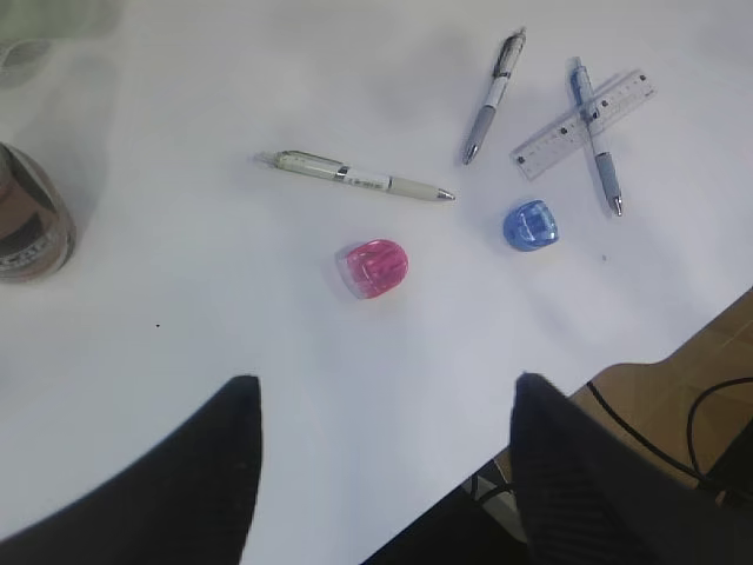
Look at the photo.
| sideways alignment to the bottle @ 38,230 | 0.170 meters to the left |
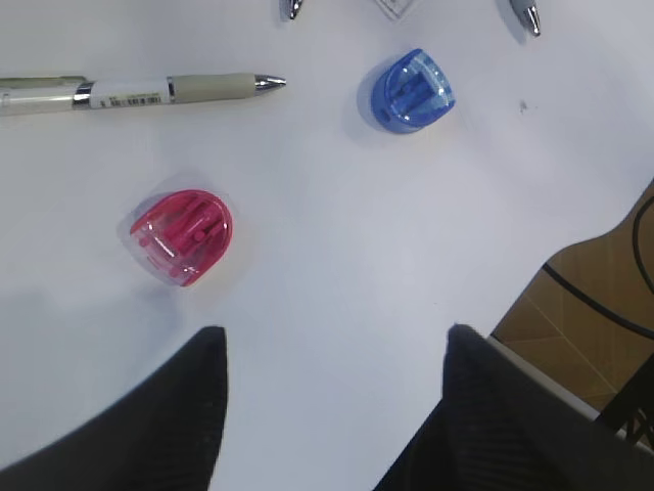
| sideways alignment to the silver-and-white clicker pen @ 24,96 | 0.130 meters to the left |
